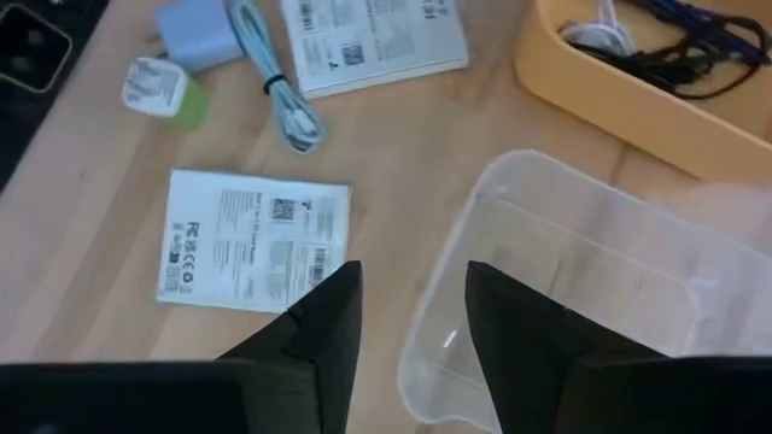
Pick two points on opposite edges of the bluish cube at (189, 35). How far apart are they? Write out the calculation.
Physical size ≈ 4.1 cm
Opposite edges: (163, 44), (229, 23)
Apparent size = √((229 − 163)² + (44 − 23)²) = 69 px
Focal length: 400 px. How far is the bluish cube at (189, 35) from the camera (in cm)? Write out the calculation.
Distance from the camera = focal length × physical size ÷ apparent size = 400 × 4.1 ÷ 69 = 23.8 cm
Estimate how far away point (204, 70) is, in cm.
25.0
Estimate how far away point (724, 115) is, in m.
0.268
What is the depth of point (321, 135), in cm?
24.6
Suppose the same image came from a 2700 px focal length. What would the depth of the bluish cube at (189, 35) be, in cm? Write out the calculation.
Distance from the camera = focal length × physical size ÷ apparent size = 2700 × 4.1 ÷ 69 = 160.4 cm
